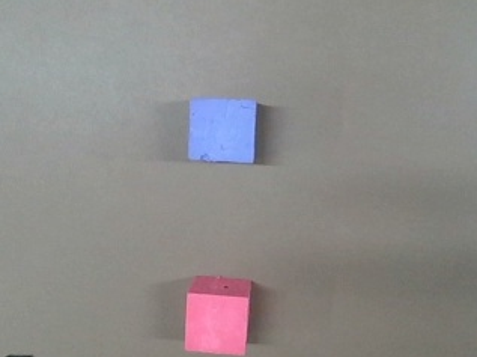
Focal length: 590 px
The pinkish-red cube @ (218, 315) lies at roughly 0.567 metres from the camera.
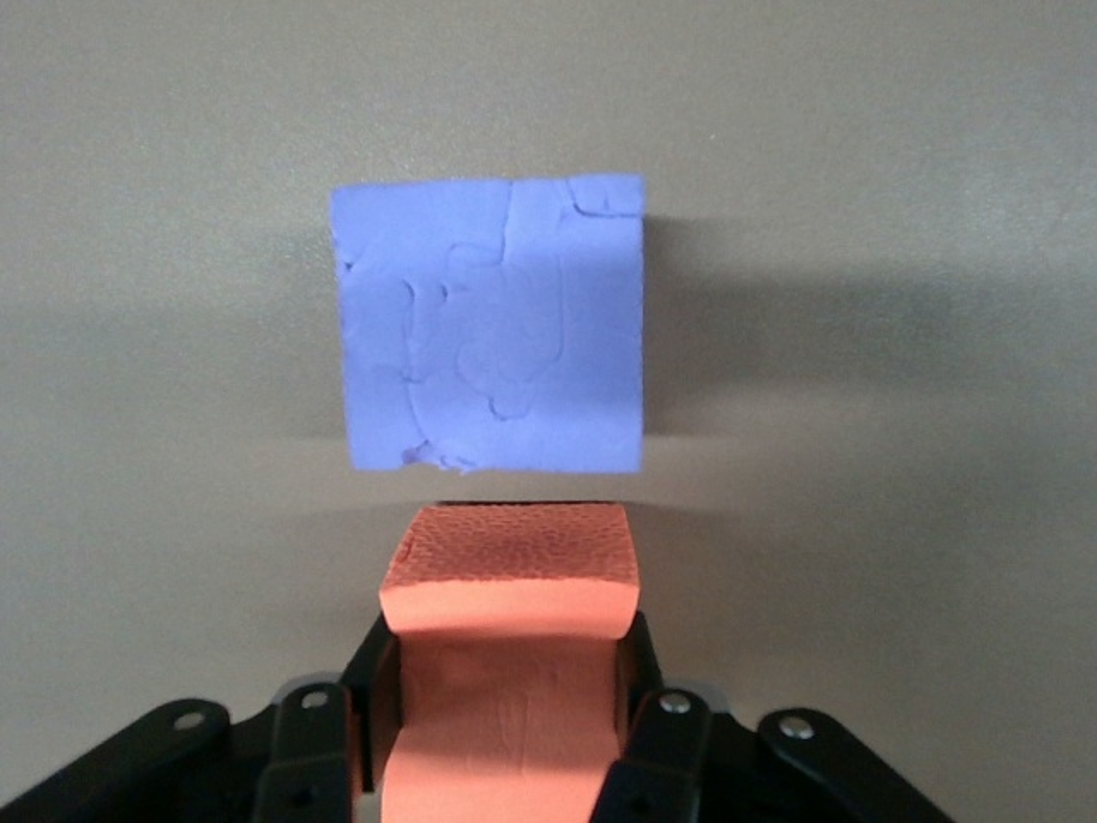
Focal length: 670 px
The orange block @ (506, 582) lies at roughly 0.144 metres from the camera.
